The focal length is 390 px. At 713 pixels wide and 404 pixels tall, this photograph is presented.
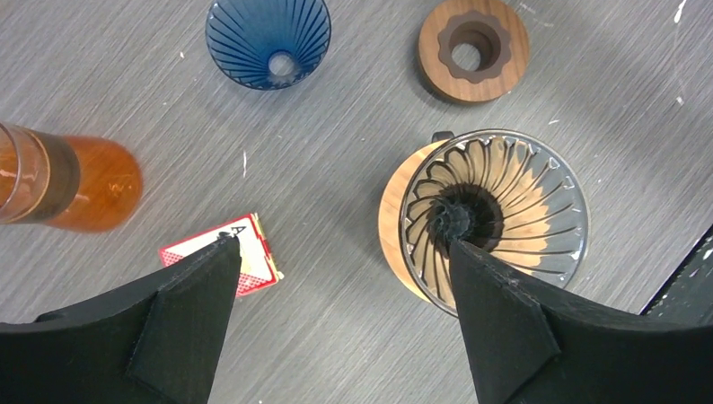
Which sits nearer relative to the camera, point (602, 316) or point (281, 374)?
point (602, 316)

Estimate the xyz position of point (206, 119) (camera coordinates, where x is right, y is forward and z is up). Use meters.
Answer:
(-0.144, 0.367, 0.078)

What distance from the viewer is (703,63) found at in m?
0.377

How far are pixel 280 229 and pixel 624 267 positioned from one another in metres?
0.325

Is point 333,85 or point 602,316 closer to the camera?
point 602,316

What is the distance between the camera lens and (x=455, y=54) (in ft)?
1.225

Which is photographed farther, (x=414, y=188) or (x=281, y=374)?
(x=281, y=374)

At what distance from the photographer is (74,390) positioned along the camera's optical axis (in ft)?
0.197

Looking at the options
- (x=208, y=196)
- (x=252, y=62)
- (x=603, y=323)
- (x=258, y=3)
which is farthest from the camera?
(x=208, y=196)

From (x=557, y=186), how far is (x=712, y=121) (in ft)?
0.906

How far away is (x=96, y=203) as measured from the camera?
31.2cm

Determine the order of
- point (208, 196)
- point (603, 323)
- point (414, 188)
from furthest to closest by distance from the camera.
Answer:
point (208, 196)
point (414, 188)
point (603, 323)

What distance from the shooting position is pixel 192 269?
0.105 meters

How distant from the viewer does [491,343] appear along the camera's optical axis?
10.6 cm

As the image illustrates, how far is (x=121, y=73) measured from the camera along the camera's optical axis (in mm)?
368

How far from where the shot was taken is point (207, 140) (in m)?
0.366

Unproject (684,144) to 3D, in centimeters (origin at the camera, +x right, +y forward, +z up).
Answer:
(31.4, 37.3, 5.5)

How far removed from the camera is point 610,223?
0.368 meters

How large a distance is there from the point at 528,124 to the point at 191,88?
324 mm

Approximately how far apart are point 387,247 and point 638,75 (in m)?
0.312

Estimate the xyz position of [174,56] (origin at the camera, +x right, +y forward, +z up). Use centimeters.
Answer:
(-17.6, 36.9, 14.1)

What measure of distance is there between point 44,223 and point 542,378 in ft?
1.140

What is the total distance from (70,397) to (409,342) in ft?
1.081
